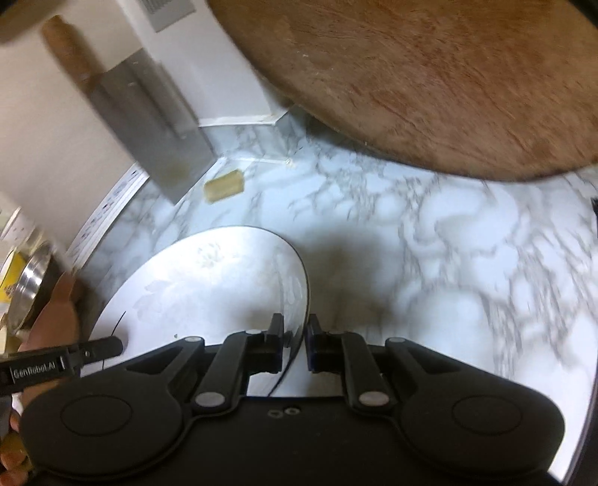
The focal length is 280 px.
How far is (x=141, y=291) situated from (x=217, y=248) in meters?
0.079

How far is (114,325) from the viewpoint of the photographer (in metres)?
0.195

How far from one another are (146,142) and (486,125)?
351 millimetres

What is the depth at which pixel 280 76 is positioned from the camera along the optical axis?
0.682ft

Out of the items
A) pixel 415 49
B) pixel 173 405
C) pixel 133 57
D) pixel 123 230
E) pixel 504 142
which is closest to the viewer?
pixel 173 405

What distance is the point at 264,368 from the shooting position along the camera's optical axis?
9.8 cm

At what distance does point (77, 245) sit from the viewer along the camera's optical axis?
0.256 m

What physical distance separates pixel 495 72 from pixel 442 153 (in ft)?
0.315

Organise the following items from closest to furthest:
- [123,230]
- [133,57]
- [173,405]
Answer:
[173,405] → [133,57] → [123,230]

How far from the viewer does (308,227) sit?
0.816ft

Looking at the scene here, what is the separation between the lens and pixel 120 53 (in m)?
0.212

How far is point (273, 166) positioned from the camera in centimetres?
31.4

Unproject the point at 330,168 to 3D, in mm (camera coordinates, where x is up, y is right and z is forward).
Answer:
(90, 39, 282)

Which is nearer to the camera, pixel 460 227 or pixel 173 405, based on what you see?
pixel 173 405

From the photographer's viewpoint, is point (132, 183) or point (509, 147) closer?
point (509, 147)

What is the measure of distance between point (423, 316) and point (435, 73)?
0.573 feet

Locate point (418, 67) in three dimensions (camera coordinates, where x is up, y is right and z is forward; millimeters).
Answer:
(134, 90, 153)

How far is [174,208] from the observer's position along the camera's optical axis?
337mm

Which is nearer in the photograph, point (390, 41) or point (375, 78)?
point (390, 41)

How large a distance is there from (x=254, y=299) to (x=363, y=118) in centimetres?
17.5

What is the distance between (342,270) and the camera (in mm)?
214

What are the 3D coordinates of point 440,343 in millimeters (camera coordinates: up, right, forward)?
(-59, 98, 161)

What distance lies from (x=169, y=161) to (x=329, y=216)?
0.216 m
